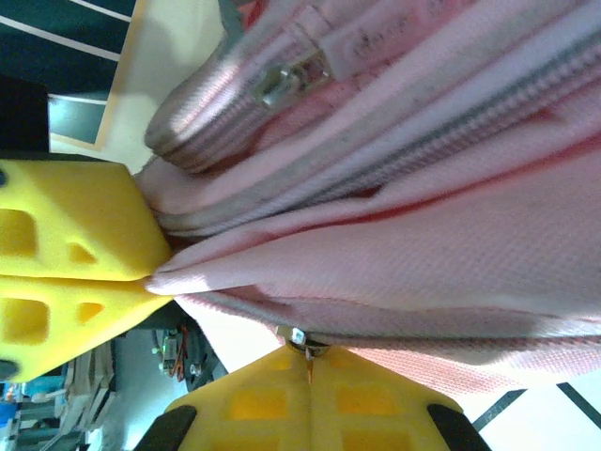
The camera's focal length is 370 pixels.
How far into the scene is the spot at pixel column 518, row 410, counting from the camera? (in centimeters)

15.0 cm

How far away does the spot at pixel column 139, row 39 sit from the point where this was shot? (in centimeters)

53.0 cm

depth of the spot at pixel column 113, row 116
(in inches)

22.7 in

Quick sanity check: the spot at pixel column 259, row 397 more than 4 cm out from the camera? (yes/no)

yes

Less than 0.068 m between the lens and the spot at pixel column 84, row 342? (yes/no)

no

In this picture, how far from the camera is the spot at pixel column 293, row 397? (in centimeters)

6.6 cm

